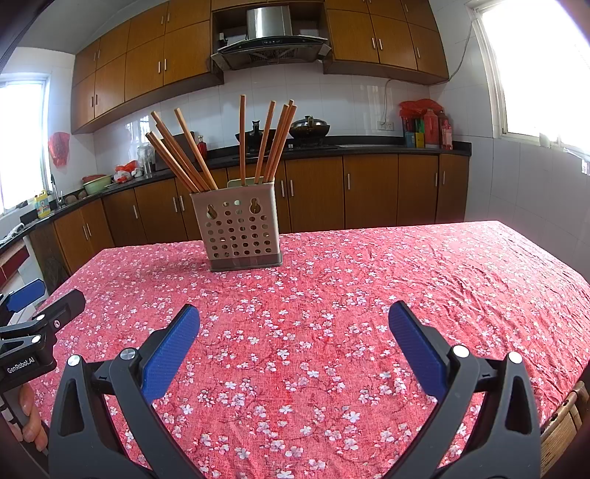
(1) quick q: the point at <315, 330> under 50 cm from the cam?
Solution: Yes.
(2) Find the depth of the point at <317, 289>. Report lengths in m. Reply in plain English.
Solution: The camera is separated from the point at <317, 289> by 0.316 m.
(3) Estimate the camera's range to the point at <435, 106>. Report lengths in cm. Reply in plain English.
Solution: Seen from the camera, the point at <435, 106> lies at a depth of 152.0 cm.
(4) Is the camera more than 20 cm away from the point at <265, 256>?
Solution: Yes.
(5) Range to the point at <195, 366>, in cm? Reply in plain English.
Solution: The range from the camera to the point at <195, 366> is 19.7 cm.
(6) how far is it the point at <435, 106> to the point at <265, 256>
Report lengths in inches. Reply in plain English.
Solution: In the real scene, the point at <435, 106> and the point at <265, 256> are separated by 85.0 in, point to point.
